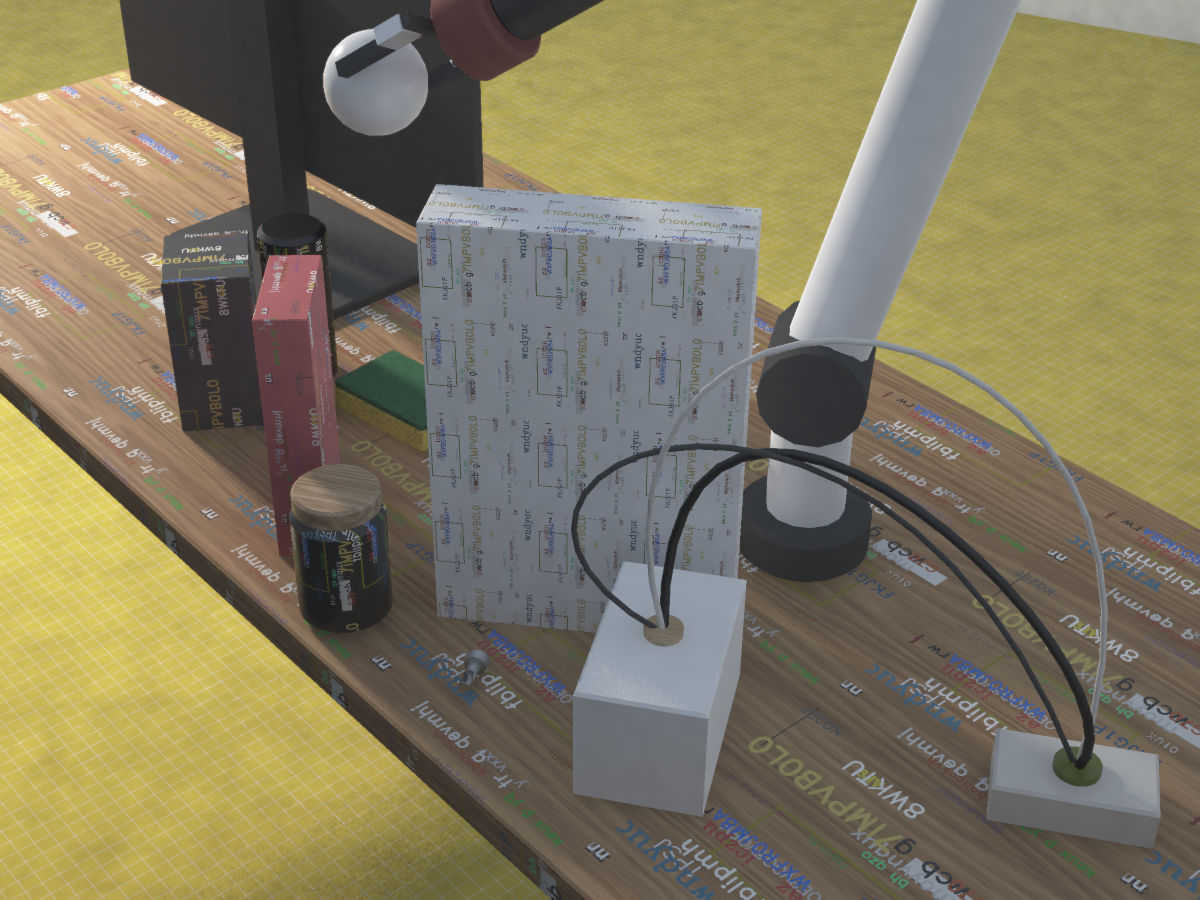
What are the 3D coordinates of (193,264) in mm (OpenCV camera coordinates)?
(-304, -139, 1324)

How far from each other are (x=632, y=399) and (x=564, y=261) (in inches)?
3.92

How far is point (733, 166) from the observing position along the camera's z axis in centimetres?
342.9

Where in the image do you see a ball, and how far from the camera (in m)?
(376, 88), 1.100 m

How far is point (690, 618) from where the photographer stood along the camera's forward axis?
106.5 cm

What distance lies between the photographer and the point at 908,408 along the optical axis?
55.54 inches

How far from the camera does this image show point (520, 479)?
1.12 metres

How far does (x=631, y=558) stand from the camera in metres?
1.14

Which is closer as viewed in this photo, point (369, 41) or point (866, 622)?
point (369, 41)

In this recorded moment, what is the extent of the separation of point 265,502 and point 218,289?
0.16 m

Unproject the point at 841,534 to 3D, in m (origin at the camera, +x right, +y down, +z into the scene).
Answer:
(0.165, 0.058, 1.213)

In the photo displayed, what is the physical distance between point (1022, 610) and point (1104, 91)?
9.931 ft

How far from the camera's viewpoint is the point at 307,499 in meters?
1.13

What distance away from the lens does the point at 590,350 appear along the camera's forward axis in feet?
3.46

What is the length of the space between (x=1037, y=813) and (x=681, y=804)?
20.6 cm

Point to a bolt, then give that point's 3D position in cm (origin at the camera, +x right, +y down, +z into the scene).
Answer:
(473, 668), at (-8.1, 14.0, 113.1)

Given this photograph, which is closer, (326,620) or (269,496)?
(326,620)

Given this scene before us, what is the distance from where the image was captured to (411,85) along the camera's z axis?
111.1 cm

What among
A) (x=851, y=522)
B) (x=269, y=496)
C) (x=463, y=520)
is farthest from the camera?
(x=269, y=496)
